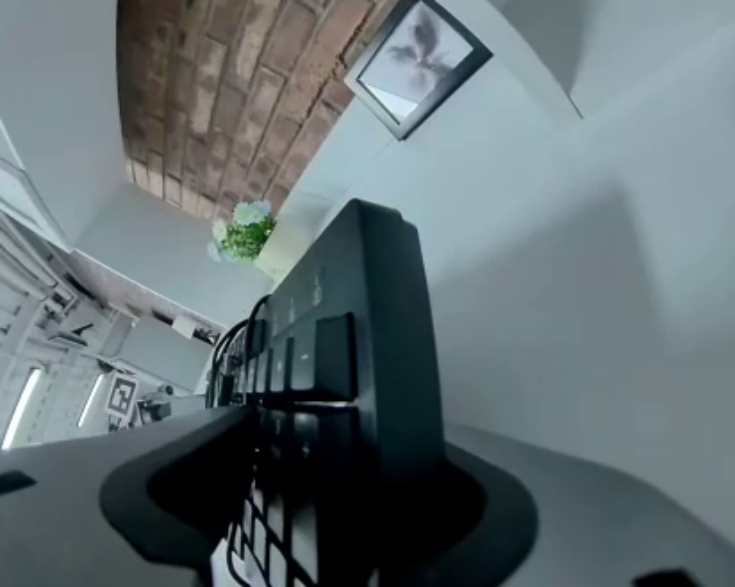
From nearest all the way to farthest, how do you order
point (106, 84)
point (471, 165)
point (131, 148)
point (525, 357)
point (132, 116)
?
1. point (525, 357)
2. point (471, 165)
3. point (106, 84)
4. point (132, 116)
5. point (131, 148)

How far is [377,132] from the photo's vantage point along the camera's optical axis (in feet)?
1.149

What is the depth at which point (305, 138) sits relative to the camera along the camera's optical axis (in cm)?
46.3

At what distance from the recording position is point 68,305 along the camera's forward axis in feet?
6.641

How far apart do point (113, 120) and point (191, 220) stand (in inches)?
12.64

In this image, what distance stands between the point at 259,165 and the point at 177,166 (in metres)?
0.259

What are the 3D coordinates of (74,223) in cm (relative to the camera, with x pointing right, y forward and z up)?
(-65.1, 37.9, 15.1)

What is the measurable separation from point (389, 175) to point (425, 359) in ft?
0.929

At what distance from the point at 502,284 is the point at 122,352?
9.447 ft

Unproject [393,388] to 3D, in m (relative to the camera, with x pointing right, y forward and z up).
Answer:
(0.007, 0.069, -0.024)

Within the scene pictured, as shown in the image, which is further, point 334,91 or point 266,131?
point 266,131

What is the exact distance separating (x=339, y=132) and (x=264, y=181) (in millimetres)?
285

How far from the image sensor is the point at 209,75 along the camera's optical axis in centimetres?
34.9

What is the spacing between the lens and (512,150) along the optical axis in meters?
0.156

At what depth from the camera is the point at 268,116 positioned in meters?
0.426

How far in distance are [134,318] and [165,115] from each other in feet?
10.125

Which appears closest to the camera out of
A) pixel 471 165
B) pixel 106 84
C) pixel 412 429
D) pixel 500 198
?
pixel 412 429

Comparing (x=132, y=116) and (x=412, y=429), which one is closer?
(x=412, y=429)

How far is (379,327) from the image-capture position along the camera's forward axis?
0.073 metres

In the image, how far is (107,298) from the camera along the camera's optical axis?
2.442 metres

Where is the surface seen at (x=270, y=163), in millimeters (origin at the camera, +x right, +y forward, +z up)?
(-207, 524, 287)

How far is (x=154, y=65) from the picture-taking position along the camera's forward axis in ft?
1.031

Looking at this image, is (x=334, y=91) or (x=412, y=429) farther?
(x=334, y=91)
